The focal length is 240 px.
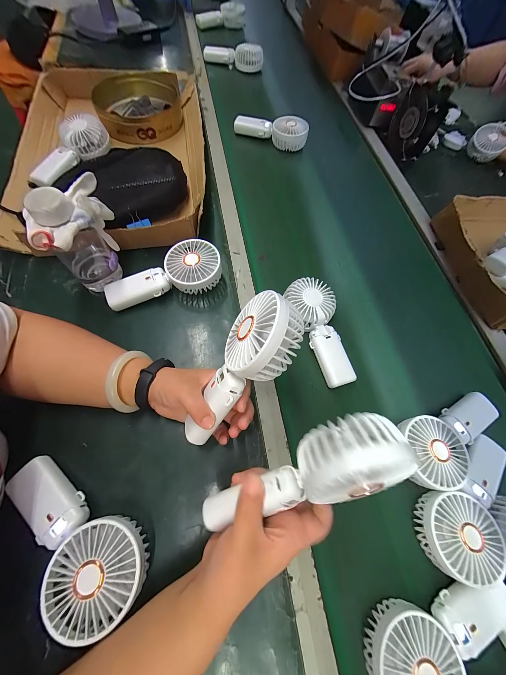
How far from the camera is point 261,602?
0.854ft

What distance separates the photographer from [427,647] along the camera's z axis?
238 millimetres

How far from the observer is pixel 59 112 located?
54.2cm

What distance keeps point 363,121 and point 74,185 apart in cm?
77.9

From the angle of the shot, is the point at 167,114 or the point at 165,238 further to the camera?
the point at 167,114

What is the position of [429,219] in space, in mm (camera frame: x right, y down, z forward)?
(402, -269, 551)

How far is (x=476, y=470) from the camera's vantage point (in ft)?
1.053

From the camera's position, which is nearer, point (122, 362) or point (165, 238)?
point (122, 362)

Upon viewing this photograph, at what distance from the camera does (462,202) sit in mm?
524

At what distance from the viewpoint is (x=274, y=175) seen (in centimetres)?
71.2

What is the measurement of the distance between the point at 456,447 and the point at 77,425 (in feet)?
1.627

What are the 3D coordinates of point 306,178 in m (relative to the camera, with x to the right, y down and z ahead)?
(0.156, -0.466, 0.709)

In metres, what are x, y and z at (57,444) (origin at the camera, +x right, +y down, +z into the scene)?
(-0.239, 0.131, 0.297)

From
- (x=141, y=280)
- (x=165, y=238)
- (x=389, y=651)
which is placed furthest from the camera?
(x=165, y=238)

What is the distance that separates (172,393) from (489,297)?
1.848 feet

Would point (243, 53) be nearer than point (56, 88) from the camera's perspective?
No

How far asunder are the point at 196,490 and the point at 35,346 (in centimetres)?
25.7

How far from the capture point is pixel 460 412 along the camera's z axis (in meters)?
0.352

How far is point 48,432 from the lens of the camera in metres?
0.296

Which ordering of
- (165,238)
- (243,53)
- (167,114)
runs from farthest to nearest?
(243,53), (167,114), (165,238)

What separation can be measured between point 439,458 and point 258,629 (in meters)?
0.281

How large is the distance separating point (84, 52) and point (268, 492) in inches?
42.37

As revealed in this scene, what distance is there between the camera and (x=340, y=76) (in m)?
0.794
